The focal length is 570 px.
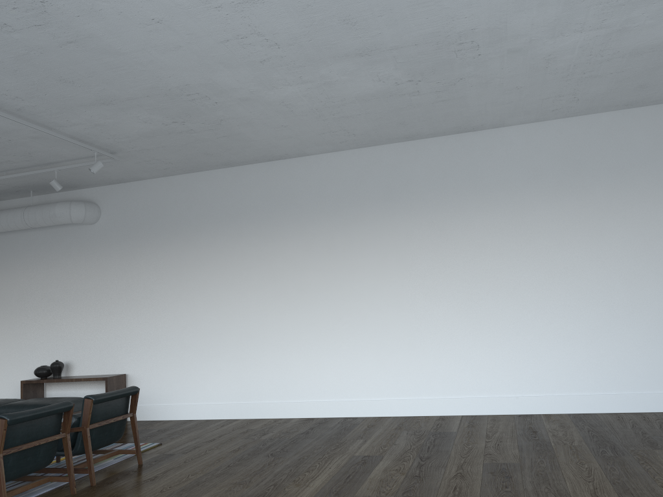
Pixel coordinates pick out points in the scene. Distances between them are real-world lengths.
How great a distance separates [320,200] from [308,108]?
1730 mm

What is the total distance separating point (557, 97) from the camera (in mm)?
5753

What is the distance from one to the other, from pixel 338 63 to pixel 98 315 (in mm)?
5208

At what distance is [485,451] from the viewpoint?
478cm

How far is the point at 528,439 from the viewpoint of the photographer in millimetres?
5089

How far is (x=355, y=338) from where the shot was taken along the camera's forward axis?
6.86m

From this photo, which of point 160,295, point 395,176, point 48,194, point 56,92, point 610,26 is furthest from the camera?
point 48,194

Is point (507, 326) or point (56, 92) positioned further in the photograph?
point (507, 326)

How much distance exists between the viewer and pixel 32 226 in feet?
26.1

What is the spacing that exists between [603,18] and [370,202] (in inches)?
132

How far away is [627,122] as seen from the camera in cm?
624

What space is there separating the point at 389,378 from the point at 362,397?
39cm

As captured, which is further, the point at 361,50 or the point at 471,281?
the point at 471,281

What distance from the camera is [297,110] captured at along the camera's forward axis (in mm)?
5647

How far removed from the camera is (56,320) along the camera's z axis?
8083mm

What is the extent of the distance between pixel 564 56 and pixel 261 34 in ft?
8.36

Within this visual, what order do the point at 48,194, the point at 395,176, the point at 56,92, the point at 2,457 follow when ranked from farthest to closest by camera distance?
the point at 48,194 > the point at 395,176 > the point at 56,92 > the point at 2,457

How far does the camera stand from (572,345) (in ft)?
20.3

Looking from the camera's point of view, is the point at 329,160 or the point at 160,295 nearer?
the point at 329,160

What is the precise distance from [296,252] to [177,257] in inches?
66.2

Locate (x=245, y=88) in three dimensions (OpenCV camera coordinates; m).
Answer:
(-0.75, -1.40, 5.03)

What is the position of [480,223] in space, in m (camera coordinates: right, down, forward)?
(1.71, -0.29, 6.58)

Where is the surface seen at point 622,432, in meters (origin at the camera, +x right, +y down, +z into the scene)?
(2.59, 1.64, 5.12)
